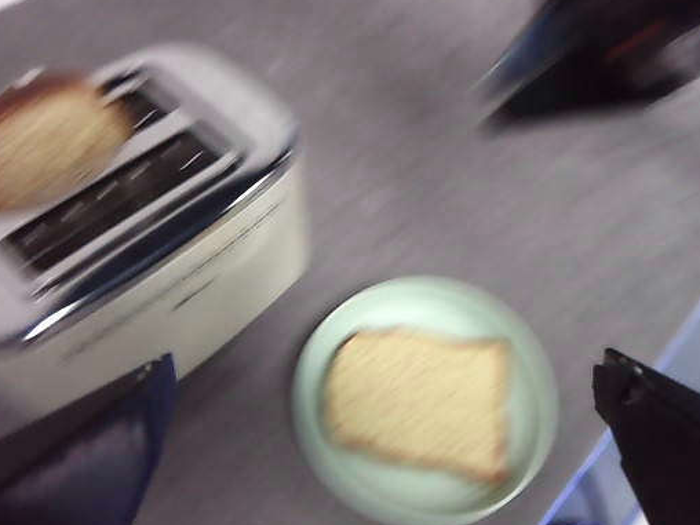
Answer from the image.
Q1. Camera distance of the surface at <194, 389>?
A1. Estimated at 52.2 centimeters.

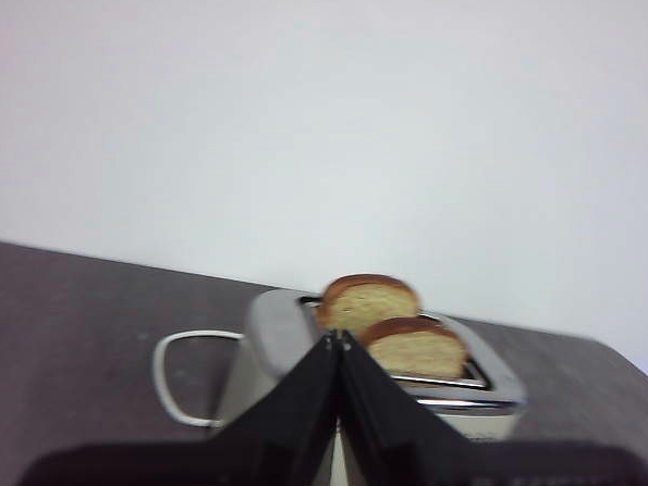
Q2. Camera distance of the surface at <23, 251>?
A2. Estimated at 73.6 centimeters.

